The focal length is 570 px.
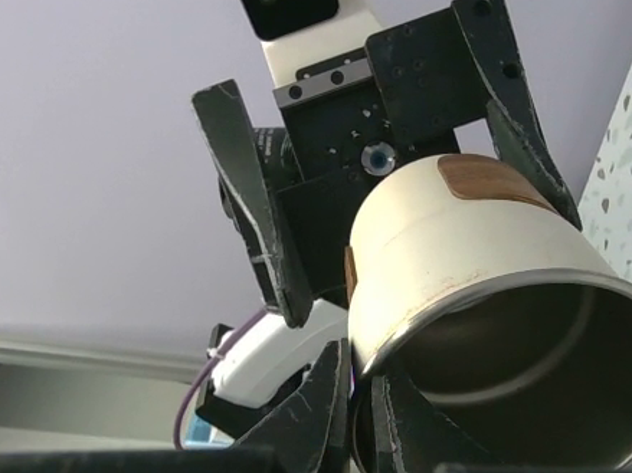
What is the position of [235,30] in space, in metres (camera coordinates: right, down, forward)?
(-0.090, -0.233, 0.677)

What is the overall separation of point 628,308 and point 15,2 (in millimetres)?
724

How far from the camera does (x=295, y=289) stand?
0.637ft

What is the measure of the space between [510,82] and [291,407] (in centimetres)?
17.3

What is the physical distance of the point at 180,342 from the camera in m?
0.86

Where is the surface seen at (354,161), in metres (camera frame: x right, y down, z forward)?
(0.019, -0.035, 0.269)

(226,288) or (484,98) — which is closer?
(484,98)

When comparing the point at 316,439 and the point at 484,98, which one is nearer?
the point at 316,439

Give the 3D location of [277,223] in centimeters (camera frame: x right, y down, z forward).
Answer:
(-1.4, -0.4, 21.1)

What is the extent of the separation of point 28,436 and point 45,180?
2737 mm

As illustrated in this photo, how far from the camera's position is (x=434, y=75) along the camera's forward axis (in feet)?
0.83

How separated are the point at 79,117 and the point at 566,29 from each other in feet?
1.94

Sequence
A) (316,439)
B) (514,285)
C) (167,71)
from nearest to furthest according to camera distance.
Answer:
1. (316,439)
2. (514,285)
3. (167,71)

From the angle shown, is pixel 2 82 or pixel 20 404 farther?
pixel 20 404

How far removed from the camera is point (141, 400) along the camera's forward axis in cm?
322.3

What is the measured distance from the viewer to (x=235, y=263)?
804 mm

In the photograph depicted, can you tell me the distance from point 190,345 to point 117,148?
0.31 metres

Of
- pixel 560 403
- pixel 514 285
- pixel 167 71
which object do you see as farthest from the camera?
pixel 167 71

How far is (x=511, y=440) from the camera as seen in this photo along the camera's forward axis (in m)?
0.16

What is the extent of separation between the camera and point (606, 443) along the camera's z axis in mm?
143

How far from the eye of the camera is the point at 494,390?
0.557 ft

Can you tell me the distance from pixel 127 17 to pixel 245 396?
447 millimetres

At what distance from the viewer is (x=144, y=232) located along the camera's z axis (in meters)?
0.79
